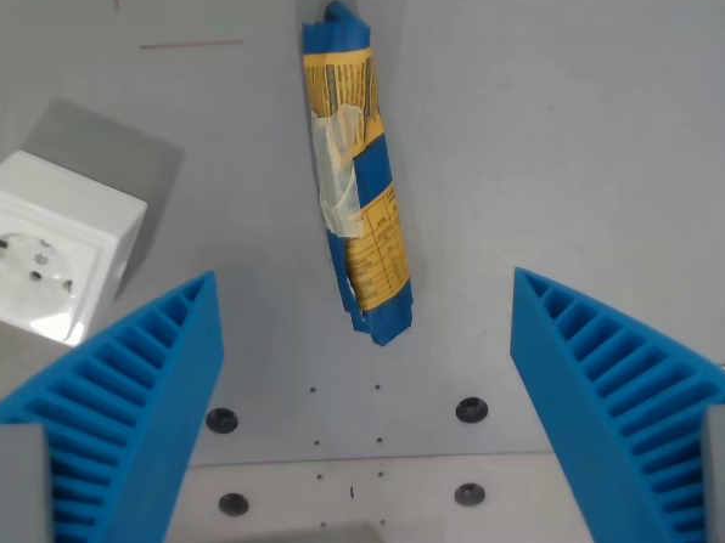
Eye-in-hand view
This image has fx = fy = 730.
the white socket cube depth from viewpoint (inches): 12.5
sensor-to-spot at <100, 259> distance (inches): 12.6
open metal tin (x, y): no open metal tin in this image
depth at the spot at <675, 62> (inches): 13.1
